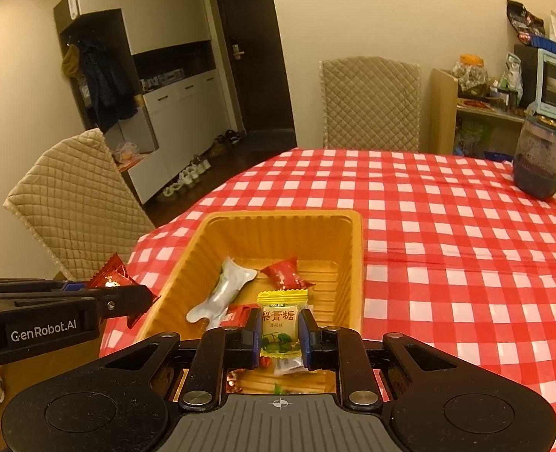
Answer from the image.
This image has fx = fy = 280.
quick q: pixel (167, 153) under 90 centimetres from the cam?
no
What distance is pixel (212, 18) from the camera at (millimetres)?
approximately 2429 millimetres
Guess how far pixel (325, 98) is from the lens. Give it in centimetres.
approximately 111.4 centimetres
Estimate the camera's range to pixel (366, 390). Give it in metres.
approximately 0.056 metres
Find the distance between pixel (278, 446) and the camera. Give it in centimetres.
approximately 4.0 centimetres
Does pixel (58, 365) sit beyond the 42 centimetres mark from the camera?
yes
